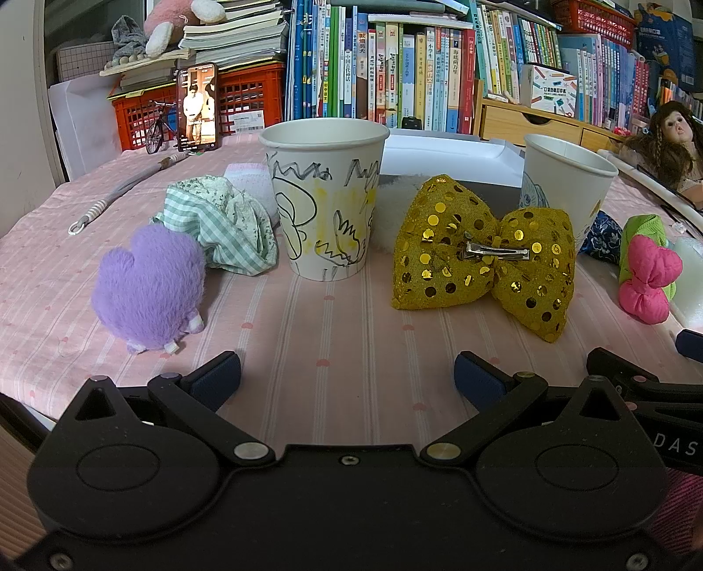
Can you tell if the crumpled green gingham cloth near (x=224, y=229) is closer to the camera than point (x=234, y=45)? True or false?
true
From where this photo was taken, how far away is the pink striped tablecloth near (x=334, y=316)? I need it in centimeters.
Somewhere near 18.0 centimeters.
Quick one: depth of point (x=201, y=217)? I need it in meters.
0.167 meters.
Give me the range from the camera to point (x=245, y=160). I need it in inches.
Depth: 16.7 inches.
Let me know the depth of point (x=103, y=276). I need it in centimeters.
The camera is 14.9 centimeters from point (x=103, y=276).
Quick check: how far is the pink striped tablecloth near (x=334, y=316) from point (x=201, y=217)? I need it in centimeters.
Roughly 9.3 centimeters.
